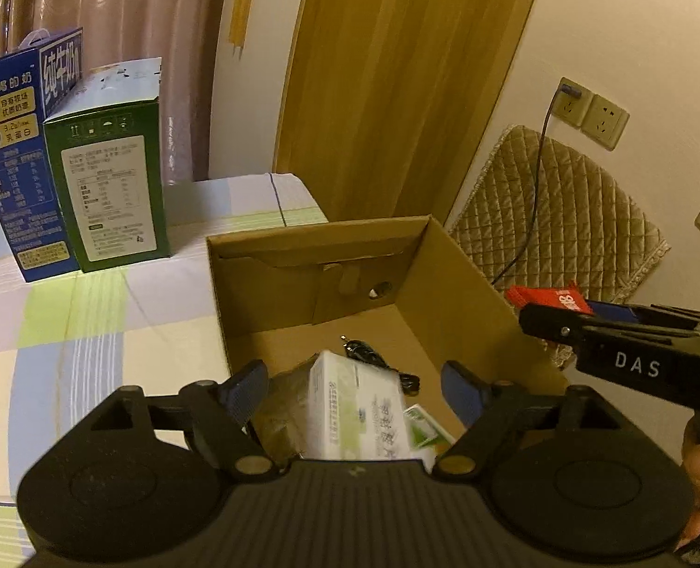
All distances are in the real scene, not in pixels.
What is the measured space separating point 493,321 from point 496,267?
1.601 ft

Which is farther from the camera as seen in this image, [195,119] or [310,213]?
[195,119]

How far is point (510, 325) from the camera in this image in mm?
257

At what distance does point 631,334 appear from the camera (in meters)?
0.102

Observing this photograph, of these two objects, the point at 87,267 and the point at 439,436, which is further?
the point at 87,267

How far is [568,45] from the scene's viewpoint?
482 mm

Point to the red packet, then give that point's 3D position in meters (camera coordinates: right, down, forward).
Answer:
(550, 298), at (0.118, 0.009, 0.181)

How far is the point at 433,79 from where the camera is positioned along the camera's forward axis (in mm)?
576

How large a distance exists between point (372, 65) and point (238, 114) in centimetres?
40.6

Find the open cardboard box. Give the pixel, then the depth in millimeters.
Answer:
(311, 231), 278 millimeters

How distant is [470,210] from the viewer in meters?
0.746

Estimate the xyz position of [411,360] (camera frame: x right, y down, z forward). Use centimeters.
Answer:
(6.6, 8.2, 36.4)

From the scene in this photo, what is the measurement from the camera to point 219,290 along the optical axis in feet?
0.922

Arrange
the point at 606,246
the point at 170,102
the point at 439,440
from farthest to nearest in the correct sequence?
the point at 170,102, the point at 606,246, the point at 439,440

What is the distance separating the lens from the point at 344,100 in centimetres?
53.4

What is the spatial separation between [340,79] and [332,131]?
98mm

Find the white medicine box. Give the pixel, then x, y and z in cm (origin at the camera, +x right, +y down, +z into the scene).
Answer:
(358,403), at (0.6, 8.5, 23.8)

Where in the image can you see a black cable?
[372,356]

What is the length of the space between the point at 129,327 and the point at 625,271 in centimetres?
72.1

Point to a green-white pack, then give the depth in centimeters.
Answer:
[423,426], 26.0 centimeters

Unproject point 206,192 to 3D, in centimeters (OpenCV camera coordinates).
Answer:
(-22.7, -14.5, 50.2)

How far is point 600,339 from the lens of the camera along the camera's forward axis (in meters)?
0.111
